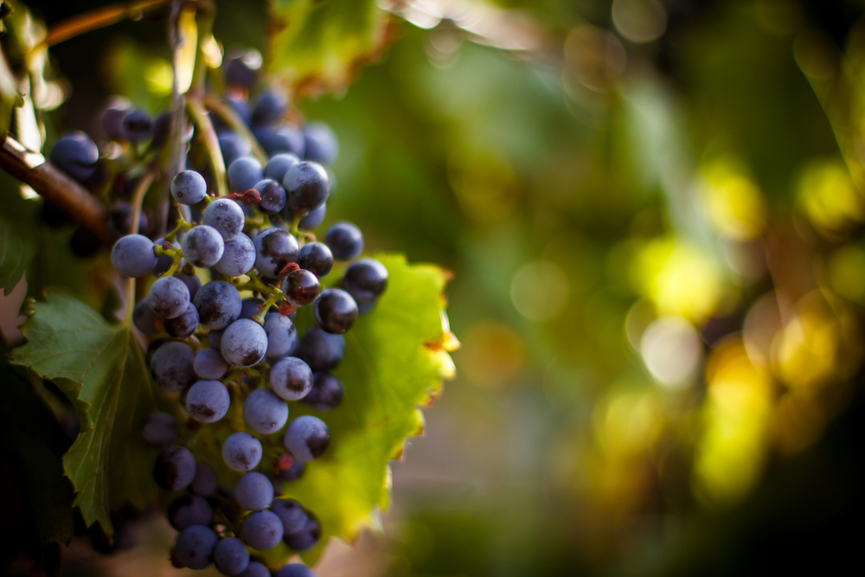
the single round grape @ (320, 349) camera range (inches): 6
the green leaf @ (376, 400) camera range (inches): 7
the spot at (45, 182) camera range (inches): 6
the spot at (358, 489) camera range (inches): 7
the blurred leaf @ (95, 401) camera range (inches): 6
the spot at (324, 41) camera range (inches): 10
